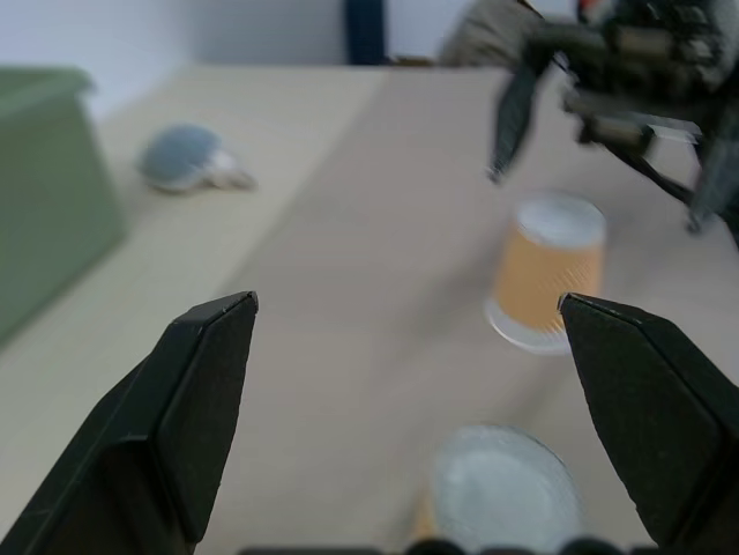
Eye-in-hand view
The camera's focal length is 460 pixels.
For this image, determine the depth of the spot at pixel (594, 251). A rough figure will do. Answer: 27cm or so.
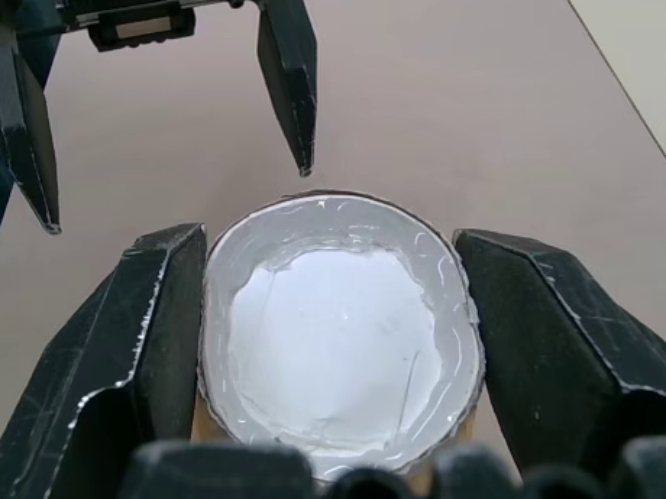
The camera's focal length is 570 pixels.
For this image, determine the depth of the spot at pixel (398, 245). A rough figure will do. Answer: 10cm or so.
